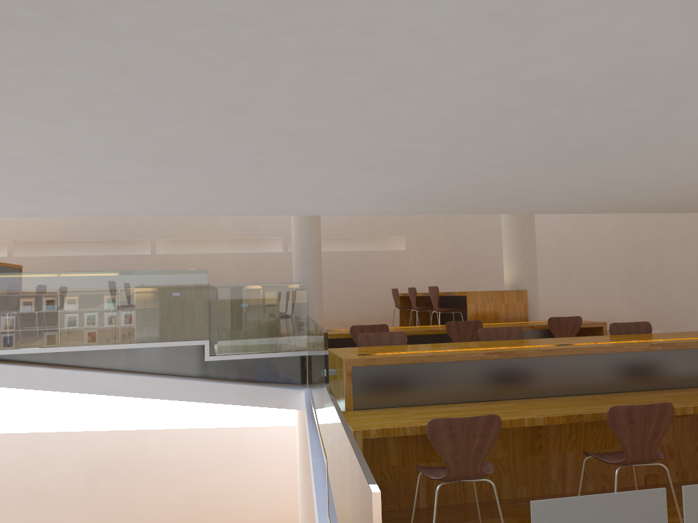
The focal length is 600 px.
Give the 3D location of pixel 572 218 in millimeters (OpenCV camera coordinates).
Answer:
(3531, -683, 9532)

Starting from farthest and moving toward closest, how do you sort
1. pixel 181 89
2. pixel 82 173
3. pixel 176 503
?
pixel 176 503 > pixel 82 173 > pixel 181 89

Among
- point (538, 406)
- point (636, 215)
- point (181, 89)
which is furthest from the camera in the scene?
point (636, 215)

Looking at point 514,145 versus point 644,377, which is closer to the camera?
point 514,145

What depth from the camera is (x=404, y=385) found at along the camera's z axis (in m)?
3.75

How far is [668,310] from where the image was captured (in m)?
7.45

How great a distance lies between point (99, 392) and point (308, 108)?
20.1 feet

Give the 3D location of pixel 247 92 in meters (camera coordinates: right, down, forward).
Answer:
(-0.12, -0.20, 0.70)

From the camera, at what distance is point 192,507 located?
32.6ft

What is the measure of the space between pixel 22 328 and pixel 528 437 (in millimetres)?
4957

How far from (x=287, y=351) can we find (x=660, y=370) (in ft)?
12.7

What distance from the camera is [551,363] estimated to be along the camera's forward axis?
3.93 metres

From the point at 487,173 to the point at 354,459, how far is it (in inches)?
48.4

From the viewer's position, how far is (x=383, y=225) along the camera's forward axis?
10.8 metres

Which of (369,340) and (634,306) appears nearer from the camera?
(369,340)

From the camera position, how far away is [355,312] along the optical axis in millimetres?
10625

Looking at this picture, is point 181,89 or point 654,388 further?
point 654,388

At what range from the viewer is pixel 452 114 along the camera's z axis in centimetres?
82

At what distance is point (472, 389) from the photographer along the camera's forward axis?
3822 millimetres

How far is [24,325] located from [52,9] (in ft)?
21.0

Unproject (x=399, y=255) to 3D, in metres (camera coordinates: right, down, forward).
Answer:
(0.90, -0.12, 10.84)

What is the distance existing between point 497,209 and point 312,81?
4.02 feet

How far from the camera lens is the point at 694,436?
4.03 meters
